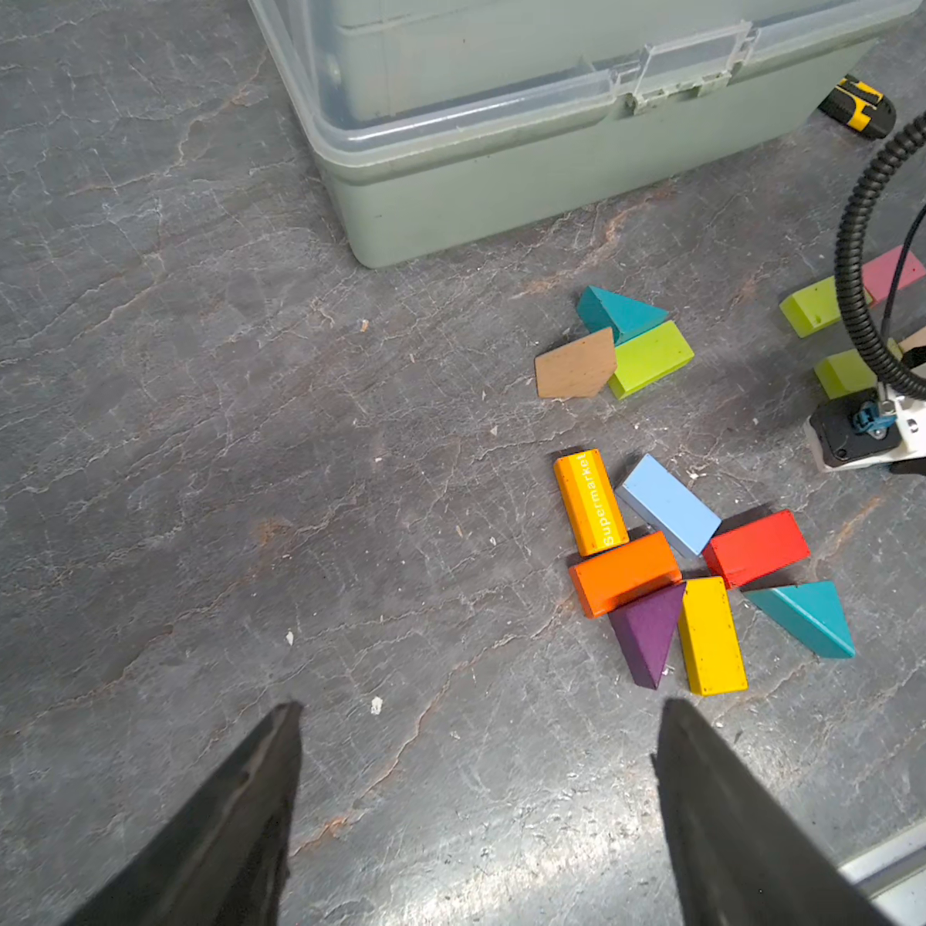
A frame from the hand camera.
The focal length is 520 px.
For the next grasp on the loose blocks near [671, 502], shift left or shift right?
Right
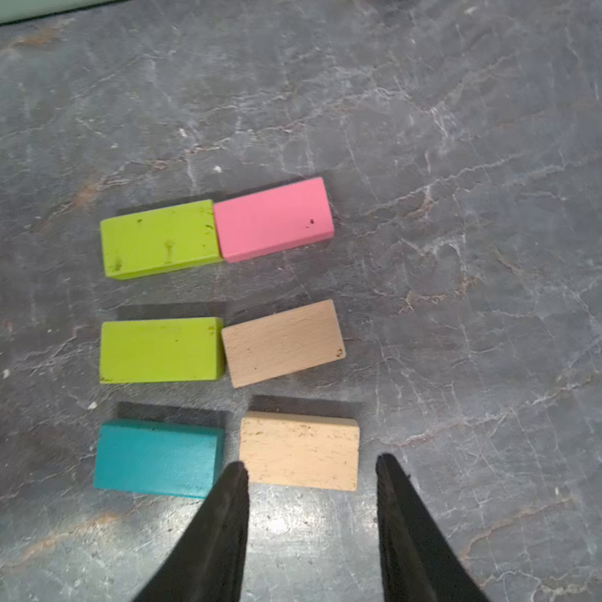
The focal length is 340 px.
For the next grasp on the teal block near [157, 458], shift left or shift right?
Left
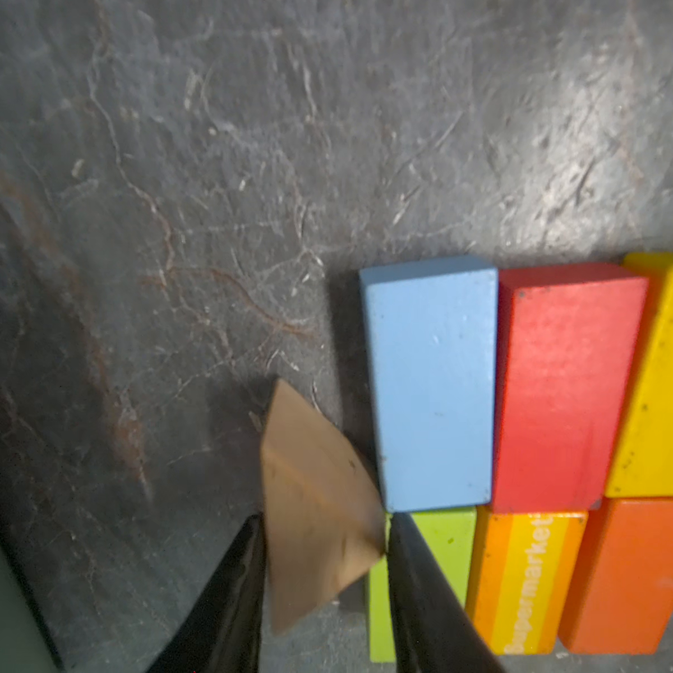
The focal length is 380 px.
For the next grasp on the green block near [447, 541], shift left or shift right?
Right
